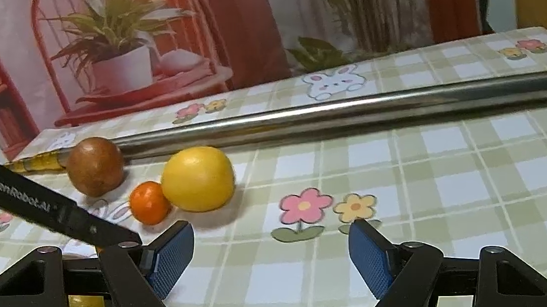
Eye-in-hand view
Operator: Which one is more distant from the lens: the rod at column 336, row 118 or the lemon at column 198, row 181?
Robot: The rod
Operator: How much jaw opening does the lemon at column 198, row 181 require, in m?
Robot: About 0.061 m
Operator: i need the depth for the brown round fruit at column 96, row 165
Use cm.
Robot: About 35.7 cm
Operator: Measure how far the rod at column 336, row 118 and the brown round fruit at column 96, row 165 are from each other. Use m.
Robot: About 0.247 m
